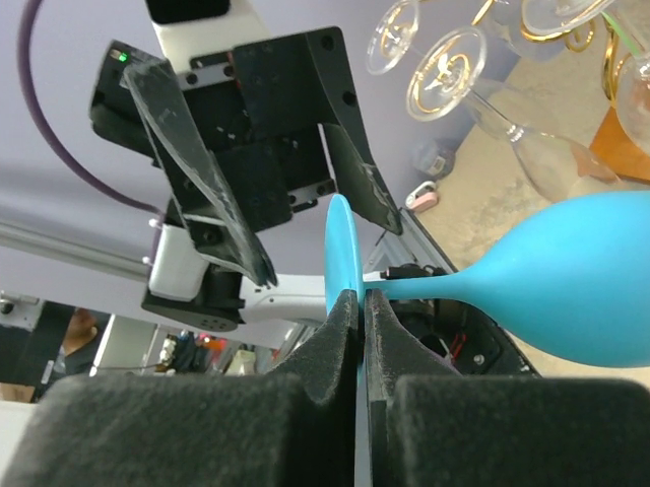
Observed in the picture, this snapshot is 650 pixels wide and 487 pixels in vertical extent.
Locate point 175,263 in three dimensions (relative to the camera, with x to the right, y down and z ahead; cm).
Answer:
(-15.9, 2.1, 48.7)

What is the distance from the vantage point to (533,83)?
68.6cm

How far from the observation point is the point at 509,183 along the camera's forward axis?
663mm

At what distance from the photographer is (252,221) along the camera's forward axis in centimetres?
26.6

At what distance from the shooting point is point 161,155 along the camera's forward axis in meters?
0.234

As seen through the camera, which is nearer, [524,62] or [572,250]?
[572,250]

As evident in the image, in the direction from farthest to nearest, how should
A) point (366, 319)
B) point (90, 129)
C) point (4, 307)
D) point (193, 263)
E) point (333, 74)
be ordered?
point (4, 307)
point (90, 129)
point (193, 263)
point (333, 74)
point (366, 319)

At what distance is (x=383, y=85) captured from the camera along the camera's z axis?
74.8 cm

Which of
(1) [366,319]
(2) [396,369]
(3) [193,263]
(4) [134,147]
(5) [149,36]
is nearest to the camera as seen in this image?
(2) [396,369]

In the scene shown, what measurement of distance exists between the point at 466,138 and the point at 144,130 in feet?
2.034

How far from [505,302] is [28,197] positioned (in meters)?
0.779

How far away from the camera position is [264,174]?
261 millimetres

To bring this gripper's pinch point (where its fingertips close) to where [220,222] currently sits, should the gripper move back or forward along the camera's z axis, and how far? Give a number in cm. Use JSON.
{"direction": "forward", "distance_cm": 9.3}

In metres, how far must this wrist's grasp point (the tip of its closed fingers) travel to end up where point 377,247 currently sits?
0.782

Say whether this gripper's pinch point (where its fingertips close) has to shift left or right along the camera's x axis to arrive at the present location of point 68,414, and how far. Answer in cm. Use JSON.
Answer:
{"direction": "left", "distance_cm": 3.2}

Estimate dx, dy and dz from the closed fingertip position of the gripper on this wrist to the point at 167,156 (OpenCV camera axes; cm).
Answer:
(-9.3, -6.2, 8.6)

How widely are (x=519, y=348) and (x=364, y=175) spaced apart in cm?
44.8

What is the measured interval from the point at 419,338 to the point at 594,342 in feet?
1.630

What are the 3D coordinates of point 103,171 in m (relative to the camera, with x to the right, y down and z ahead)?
(-0.345, -0.112, 0.725)

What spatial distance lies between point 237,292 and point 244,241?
1.323 feet

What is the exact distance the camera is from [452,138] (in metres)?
0.823

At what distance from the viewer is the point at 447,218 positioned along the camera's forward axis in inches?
30.20

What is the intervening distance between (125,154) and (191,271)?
31.5cm

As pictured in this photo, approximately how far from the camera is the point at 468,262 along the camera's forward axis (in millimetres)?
686

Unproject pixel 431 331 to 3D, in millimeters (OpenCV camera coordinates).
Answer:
(154, 127, 623)

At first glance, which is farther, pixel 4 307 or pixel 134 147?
pixel 4 307

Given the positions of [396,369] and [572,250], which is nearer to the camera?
[396,369]
